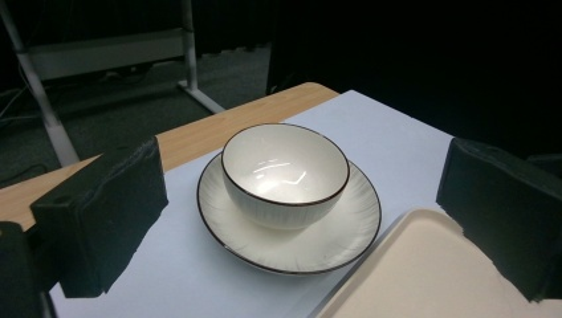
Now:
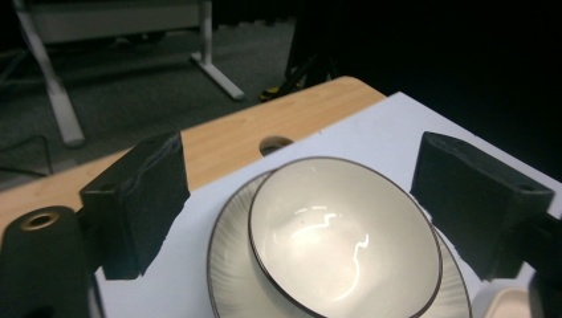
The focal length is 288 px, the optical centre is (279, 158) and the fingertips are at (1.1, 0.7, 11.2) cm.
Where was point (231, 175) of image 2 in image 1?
[212, 152]
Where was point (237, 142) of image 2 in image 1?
[219, 133]
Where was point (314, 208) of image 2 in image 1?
[269, 161]
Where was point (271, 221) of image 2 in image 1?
[239, 171]
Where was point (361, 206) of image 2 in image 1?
[301, 154]
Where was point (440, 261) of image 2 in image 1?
[347, 172]
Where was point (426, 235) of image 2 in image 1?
[340, 161]
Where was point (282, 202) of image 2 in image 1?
[245, 155]
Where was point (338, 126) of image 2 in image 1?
[298, 116]
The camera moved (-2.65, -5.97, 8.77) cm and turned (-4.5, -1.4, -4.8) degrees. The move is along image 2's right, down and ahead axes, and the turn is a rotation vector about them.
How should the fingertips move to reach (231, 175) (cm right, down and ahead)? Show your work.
Same point in image 1: (212, 152)
Lens distortion: small
Corrected for the turn = (212, 152) rotated by (4.5, 1.4, 4.8) degrees = (221, 124)
Disparity in y = 124 - 175 = -51 px
Pixels from centre = 124 - 158 = -34 px
Depth = (focal length × move down - pixels from centre × move ahead) / disparity = (288 × (-5.97) - (-34) × 8.77) / (-51) = (-1719.36 - (-298.18)) / (-51) = -1421.18 / (-51) = 27.9 cm
Right of the camera = (x - centre x) × depth / focal length = (231 - 279) × 27.9 / 288 = -4.6 cm
Down from the camera = (y - centre y) × depth / focal length = (175 - 158) × 27.9 / 288 = 1.6 cm
Offset = (right, down, depth) - fingertips = (-4.6, 1.6, 27.9) - (1.1, 0.7, 11.2) = (-5.7, 0.9, 16.7) cm
Between the fingers? no
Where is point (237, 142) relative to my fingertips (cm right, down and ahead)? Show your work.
Same point in image 1: (219, 133)
Lens distortion: small
Corrected for the turn = (219, 133) rotated by (4.5, 1.4, 4.8) degrees = (229, 106)
Disparity in y = 106 - 142 = -36 px
Pixels from centre = 106 - 158 = -52 px
Depth = (focal length × move down - pixels from centre × move ahead) / disparity = (288 × (-5.97) - (-52) × 8.77) / (-36) = (-1719.36 - (-456.04)) / (-36) = -1263.32 / (-36) = 35.1 cm
Right of the camera = (x - centre x) × depth / focal length = (237 - 279) × 35.1 / 288 = -5.1 cm
Down from the camera = (y - centre y) × depth / focal length = (142 - 158) × 35.1 / 288 = -2.0 cm
Offset = (right, down, depth) - fingertips = (-5.1, -2.0, 35.1) - (1.1, 0.7, 11.2) = (-6.2, -2.7, 23.9) cm
Between the fingers? no
